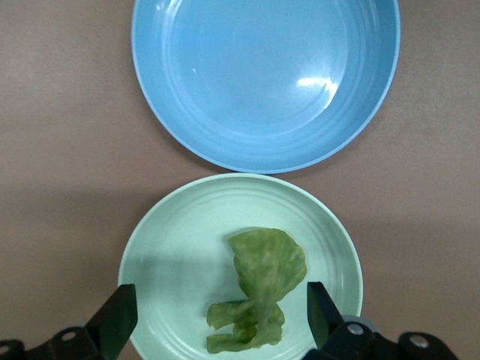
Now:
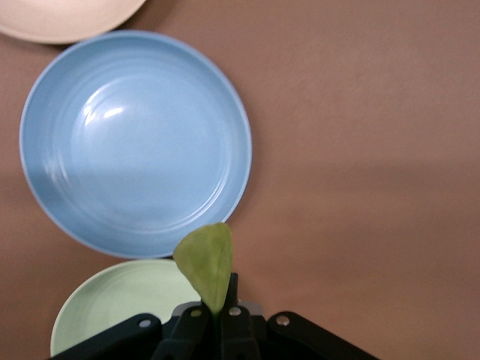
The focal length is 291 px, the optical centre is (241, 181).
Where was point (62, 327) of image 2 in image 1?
[135, 246]
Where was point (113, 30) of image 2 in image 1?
out of view
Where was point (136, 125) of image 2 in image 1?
[257, 21]
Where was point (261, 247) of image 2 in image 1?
[377, 190]
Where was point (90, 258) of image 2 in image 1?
[175, 174]
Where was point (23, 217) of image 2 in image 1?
[112, 115]
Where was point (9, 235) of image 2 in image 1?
[93, 134]
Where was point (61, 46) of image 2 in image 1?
out of view
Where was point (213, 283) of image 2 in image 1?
moved
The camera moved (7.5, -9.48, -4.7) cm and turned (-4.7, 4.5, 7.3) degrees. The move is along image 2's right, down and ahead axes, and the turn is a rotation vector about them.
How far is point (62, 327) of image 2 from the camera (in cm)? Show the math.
In image 1: (135, 246)
Lens distortion: small
With the camera's turn undone = (135, 246) rotated by (4.7, -4.5, -7.3) degrees = (118, 238)
Shift in y = 238 − 327 = -89 px
Pixels from centre = 238 − 181 = 57 px
Depth = (focal length × move down − pixels from centre × move ahead) / shift = (291 × (-9.48) − 57 × (-4.7)) / (-89) = (-2758.68 − (-267.9)) / (-89) = -2490.78 / (-89) = 28.0 cm
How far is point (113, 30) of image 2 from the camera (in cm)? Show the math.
In image 1: out of view, so can't triangulate
Estimated depth ≈ 25.3 cm
